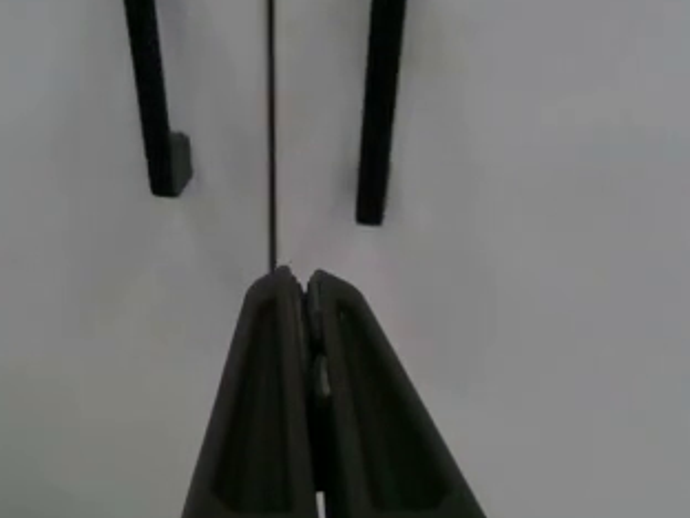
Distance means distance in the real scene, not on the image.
[request] Please determine how far apart pixel x=556, y=246 and pixel x=518, y=299 are. Answer in a sentence.
[reply] Between pixel x=556, y=246 and pixel x=518, y=299, the distance is 2.6 cm.
[request] Please determine how far apart pixel x=175, y=377 and pixel x=255, y=257 are. Answer in a sentence.
[reply] Between pixel x=175, y=377 and pixel x=255, y=257, the distance is 8.5 cm.
[request] Please determine how far apart pixel x=507, y=224 and pixel x=662, y=386 are. Answer in a sentence.
[reply] Between pixel x=507, y=224 and pixel x=662, y=386, the distance is 9.9 cm.
[request] What's the z-distance of pixel x=556, y=246 from the camera? Answer in a sentence.
[reply] The camera's distance to pixel x=556, y=246 comes out to 26.0 cm.
[request] What is the range offset of pixel x=175, y=377 behind pixel x=255, y=257? Answer in a sentence.
[reply] In this image, pixel x=175, y=377 is behind pixel x=255, y=257 by roughly 4.7 cm.
[request] Depth reading at pixel x=507, y=224? Answer in a sentence.
[reply] The image puts pixel x=507, y=224 at a depth of 25.7 cm.
[request] Tell me the distance from the viewpoint to pixel x=474, y=390. Answer in a sentence.
[reply] In this image, the depth of pixel x=474, y=390 is roughly 30.6 cm.
[request] Find the depth of pixel x=662, y=386. Answer in a sentence.
[reply] Pixel x=662, y=386 appears at a camera distance of 29.4 cm.
